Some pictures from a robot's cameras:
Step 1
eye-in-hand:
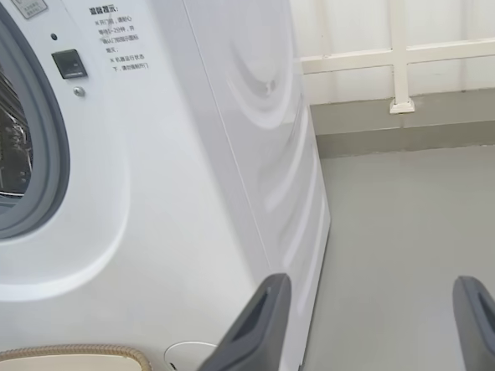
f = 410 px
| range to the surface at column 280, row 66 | 589 millimeters |
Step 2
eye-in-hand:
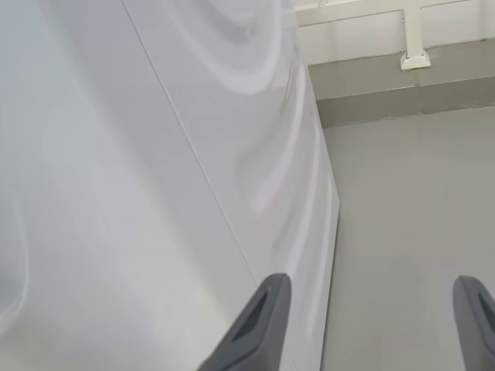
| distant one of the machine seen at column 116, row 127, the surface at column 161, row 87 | The surface at column 161, row 87 |
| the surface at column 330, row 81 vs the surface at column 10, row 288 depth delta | 689 millimeters |
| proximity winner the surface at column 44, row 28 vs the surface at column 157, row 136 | The surface at column 44, row 28 |
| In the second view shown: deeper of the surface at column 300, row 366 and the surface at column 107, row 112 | The surface at column 300, row 366 |
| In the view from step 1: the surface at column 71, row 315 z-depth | 542 millimeters |
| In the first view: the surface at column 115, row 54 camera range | 347 millimeters |
